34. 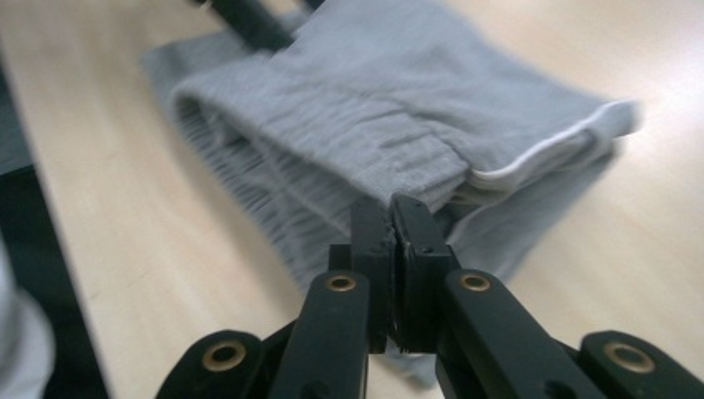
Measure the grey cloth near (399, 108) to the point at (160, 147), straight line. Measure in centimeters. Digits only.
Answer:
14.2
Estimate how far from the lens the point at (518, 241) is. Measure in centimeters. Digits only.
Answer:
18.6
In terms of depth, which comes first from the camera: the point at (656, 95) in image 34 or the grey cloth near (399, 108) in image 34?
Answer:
grey cloth near (399, 108) in image 34
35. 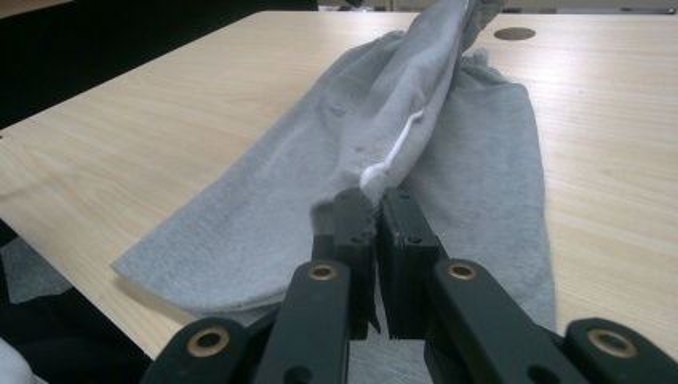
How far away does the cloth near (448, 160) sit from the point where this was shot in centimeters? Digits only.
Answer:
27.4
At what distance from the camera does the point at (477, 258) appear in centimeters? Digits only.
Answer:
20.4
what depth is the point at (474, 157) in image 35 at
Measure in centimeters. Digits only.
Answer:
27.3
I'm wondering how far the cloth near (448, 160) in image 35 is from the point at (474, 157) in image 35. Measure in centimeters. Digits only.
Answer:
2.0
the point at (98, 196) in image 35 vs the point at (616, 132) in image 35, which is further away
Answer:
point at (98, 196) in image 35
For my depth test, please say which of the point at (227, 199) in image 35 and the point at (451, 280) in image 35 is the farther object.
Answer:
point at (227, 199) in image 35
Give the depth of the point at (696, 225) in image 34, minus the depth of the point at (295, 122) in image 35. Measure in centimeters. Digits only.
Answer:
-13.6
